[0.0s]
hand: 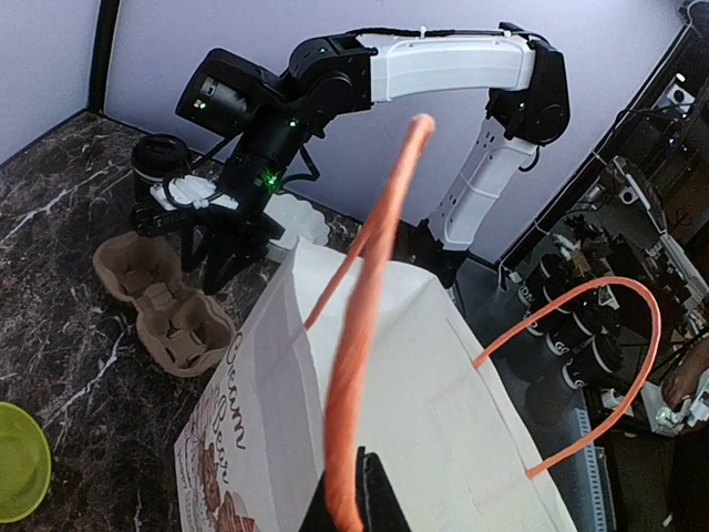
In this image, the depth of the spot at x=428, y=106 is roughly 64.5 cm.
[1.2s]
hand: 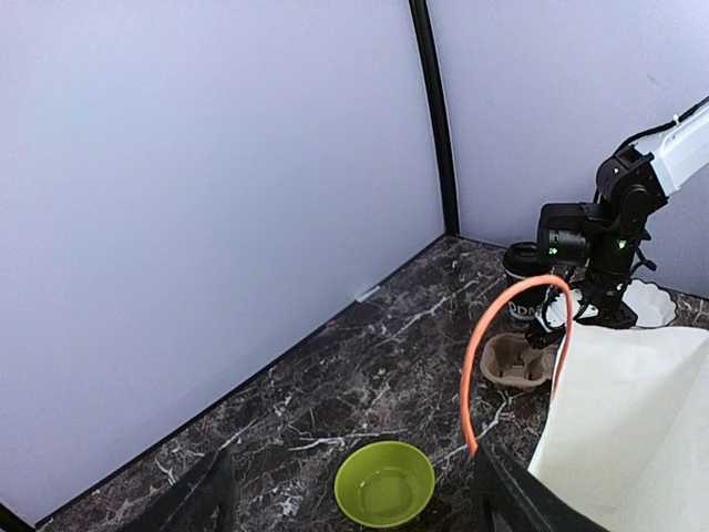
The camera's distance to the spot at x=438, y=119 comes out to 86.4 cm.
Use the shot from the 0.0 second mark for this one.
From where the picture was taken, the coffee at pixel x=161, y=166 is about 44.4 cm away.
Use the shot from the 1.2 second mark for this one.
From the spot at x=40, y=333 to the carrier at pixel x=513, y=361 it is 69.3 cm.
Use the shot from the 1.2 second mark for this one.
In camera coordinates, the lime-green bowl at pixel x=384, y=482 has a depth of 40.8 cm.
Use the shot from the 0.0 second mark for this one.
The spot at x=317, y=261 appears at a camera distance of 20.7 cm.
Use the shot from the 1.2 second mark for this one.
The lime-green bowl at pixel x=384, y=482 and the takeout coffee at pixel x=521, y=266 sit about 38.4 cm from each other.
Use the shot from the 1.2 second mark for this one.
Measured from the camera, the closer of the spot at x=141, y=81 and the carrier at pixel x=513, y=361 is the spot at x=141, y=81.
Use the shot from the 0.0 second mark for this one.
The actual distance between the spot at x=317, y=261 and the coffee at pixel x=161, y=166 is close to 35.1 cm.
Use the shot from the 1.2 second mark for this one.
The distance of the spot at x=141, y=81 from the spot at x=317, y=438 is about 56.1 cm.
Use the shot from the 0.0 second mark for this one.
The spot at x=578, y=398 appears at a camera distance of 66.8 cm.
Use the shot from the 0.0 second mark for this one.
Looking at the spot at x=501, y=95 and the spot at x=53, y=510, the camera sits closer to the spot at x=53, y=510.
